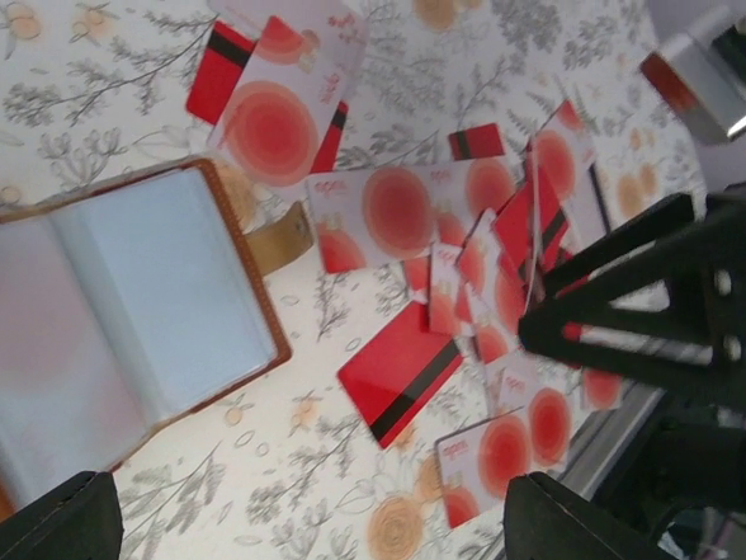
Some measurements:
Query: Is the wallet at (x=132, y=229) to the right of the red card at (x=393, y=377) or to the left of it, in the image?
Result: left
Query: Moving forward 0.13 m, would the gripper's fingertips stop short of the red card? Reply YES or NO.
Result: YES
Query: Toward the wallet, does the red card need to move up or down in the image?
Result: up
